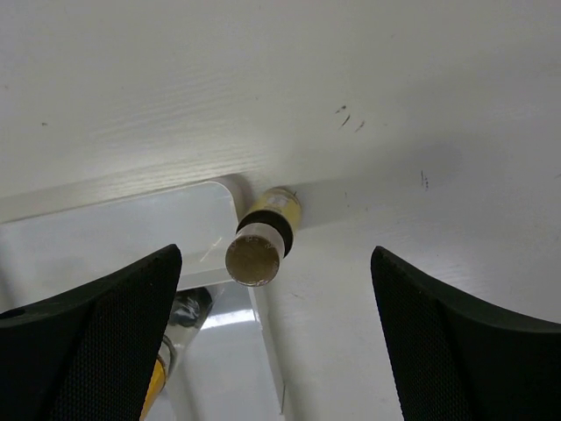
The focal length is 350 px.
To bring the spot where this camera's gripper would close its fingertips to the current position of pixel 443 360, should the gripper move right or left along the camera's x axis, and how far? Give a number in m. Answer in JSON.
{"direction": "right", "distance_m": 0.042}

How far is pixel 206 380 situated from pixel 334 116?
291mm

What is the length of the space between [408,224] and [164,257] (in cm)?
24.4

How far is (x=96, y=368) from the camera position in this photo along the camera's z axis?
85 millimetres

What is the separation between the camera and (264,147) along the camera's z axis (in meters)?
0.312

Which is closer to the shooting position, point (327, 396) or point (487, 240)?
point (487, 240)

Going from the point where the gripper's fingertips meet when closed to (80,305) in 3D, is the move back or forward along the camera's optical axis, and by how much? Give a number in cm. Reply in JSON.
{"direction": "back", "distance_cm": 6.8}

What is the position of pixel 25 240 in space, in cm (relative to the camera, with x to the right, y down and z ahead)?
(-26.1, 3.3, 33.9)

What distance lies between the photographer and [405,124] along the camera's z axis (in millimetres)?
302

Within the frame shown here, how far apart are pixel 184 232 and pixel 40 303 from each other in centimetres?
24.9

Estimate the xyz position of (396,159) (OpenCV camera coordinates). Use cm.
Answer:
(9.7, -4.4, 30.7)

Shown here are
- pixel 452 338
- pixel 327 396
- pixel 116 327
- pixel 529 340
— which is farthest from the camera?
pixel 327 396

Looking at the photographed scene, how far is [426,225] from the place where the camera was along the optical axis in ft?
1.034

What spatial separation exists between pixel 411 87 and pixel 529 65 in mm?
99

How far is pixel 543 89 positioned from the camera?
29.1 centimetres

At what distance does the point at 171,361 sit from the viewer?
9.53 inches

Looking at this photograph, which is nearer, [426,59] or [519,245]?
[426,59]

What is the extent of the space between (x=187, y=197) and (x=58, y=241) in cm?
14.0

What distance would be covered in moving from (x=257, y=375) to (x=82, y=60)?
0.344m

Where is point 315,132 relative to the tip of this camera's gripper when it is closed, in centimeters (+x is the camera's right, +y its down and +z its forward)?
(3.0, -8.6, 15.8)

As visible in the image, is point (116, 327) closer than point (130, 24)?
Yes

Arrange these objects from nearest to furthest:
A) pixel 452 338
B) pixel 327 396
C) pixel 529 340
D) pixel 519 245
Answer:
pixel 529 340 → pixel 452 338 → pixel 519 245 → pixel 327 396

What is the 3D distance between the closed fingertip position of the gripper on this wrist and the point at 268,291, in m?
0.195

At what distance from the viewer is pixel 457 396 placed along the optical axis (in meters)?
0.073

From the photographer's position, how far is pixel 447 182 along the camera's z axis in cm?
30.8

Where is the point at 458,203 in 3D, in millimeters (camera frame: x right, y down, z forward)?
(155, -4, 310)

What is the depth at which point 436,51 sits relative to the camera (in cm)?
29.1
